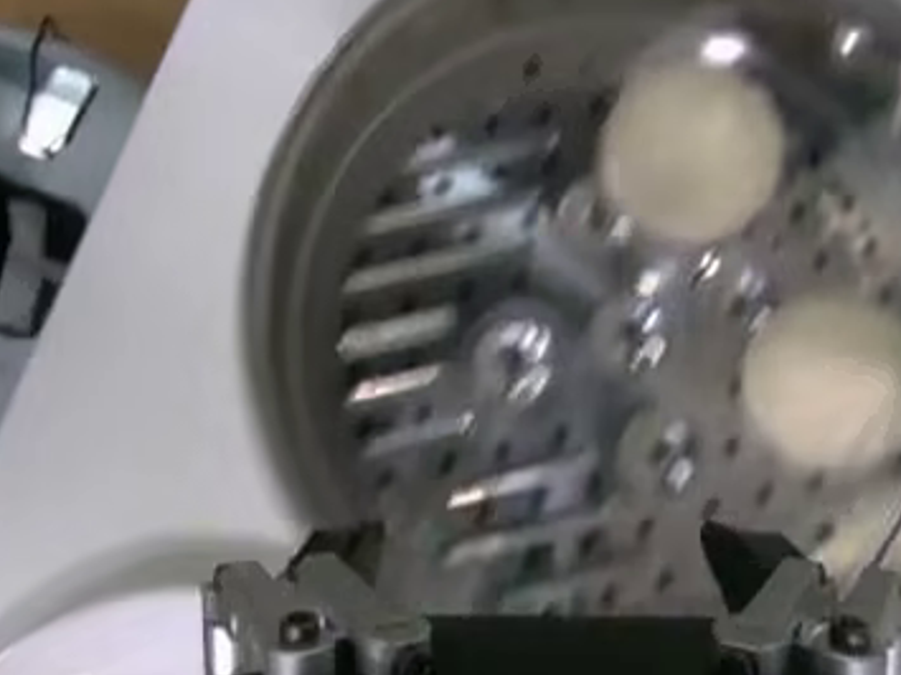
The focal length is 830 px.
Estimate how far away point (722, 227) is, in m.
0.350
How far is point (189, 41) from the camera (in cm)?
51.9
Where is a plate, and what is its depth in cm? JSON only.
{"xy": [118, 655], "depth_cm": 43.8}
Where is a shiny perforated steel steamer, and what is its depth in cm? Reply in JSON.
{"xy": [493, 346], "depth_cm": 35.4}
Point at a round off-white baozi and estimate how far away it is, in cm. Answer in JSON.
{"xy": [691, 140], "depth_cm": 33.2}
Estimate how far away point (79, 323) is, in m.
0.483
